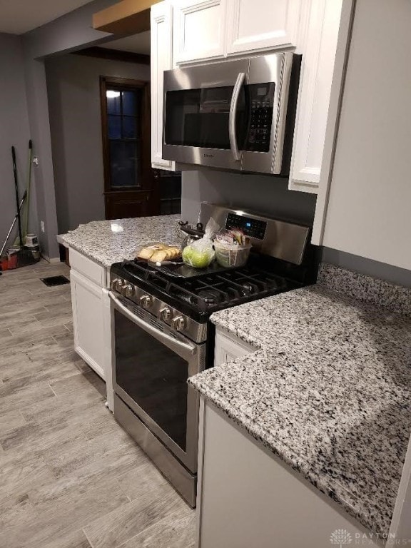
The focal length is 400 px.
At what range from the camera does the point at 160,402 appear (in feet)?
5.92

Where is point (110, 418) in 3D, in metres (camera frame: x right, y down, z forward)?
(-0.54, 0.82, 2.29)

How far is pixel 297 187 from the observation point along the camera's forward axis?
154 centimetres

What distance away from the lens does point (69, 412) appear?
2.33m

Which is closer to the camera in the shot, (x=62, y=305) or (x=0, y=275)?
(x=62, y=305)

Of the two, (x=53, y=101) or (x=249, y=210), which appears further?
(x=53, y=101)

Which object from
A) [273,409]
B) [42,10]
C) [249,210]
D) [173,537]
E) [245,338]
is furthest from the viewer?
[42,10]

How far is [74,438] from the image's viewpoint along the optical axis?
2129 millimetres

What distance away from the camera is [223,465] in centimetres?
111

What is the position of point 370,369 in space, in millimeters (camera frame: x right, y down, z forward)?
(484, 279, 1182)

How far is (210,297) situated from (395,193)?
39.0 inches

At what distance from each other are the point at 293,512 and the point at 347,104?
867mm

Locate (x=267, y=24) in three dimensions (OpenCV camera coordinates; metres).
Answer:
(0.23, -0.92, 1.48)

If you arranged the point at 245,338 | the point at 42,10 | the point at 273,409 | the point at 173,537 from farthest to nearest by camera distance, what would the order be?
the point at 42,10 → the point at 173,537 → the point at 245,338 → the point at 273,409

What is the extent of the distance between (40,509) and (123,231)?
64.0 inches

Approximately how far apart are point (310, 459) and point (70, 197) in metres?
4.85

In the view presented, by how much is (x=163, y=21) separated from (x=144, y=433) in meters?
2.02

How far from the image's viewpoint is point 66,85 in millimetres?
4754

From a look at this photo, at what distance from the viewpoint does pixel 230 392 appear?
1050 mm

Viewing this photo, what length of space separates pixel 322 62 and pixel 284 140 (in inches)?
11.1

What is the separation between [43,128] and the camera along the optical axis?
4.48m

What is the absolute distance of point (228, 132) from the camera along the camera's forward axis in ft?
5.40

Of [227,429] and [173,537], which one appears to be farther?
[173,537]
